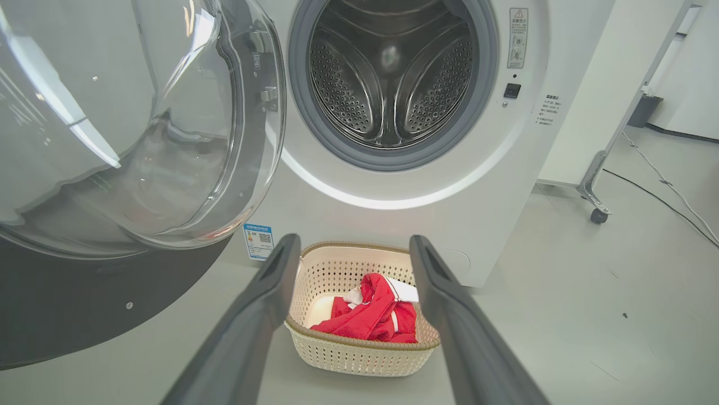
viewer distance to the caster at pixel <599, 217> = 103.5 cm
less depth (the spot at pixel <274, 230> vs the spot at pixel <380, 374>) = the spot at pixel <380, 374>
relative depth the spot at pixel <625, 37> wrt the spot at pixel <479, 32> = 44.4 cm
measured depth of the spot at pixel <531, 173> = 49.9 cm
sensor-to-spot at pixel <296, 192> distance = 57.7 cm
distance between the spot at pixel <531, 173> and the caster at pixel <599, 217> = 81.7 cm
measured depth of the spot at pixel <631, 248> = 93.3 cm
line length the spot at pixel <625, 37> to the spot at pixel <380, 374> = 125.0 cm
